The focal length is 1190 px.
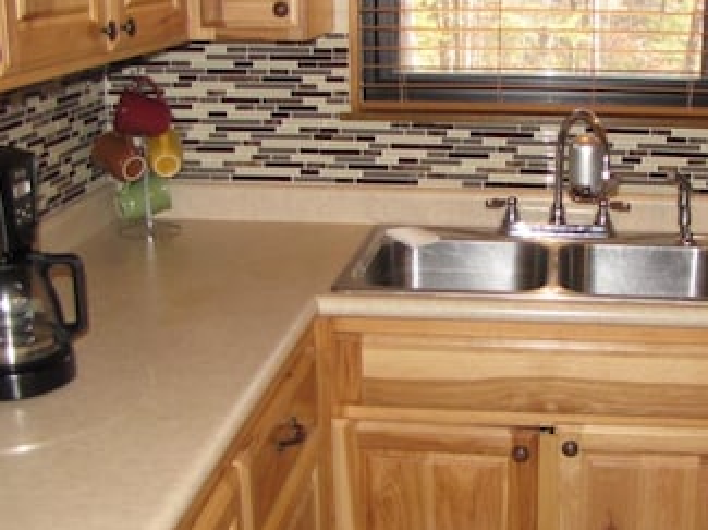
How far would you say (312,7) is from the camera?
2473 millimetres

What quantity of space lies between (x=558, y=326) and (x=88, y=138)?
1.12 m

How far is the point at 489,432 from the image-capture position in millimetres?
2173

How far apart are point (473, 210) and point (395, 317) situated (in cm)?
56

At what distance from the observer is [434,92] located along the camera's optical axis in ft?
8.76

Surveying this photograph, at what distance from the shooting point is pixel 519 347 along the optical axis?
2.13 meters

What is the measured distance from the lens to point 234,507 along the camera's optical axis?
5.23 feet

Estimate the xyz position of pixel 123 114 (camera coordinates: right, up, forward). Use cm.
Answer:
(-46, 30, 246)

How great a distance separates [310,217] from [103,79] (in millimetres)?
538

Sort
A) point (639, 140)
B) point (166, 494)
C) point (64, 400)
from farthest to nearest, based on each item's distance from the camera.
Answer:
point (639, 140)
point (64, 400)
point (166, 494)

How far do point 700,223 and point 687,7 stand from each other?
0.47 m

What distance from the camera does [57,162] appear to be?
2447 millimetres

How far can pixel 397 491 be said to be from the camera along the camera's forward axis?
2225mm

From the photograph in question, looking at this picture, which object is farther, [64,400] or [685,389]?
[685,389]

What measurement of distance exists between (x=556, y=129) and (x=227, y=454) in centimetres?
129

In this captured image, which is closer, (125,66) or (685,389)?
(685,389)

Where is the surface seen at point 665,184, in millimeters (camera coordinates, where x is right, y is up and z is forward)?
(683, 178, 2576)

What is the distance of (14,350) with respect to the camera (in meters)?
1.65

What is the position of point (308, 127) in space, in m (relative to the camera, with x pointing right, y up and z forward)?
(-0.10, 0.30, 2.68)

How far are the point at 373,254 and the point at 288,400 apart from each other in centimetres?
60

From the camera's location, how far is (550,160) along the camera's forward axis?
2606 millimetres

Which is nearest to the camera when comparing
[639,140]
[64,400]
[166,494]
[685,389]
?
[166,494]

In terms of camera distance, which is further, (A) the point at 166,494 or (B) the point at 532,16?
(B) the point at 532,16
